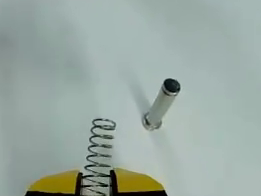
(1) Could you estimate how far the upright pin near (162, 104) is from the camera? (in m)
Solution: About 0.143 m from the camera.
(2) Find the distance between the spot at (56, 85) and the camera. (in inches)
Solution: Depth: 7.3 in.
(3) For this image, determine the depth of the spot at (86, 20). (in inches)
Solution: Somewhere near 9.1 in.
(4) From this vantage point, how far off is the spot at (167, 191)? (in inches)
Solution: Maybe 6.0 in.
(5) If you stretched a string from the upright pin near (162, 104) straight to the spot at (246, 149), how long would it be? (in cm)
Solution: Close to 10.9 cm.
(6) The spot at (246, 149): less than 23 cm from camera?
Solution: Yep
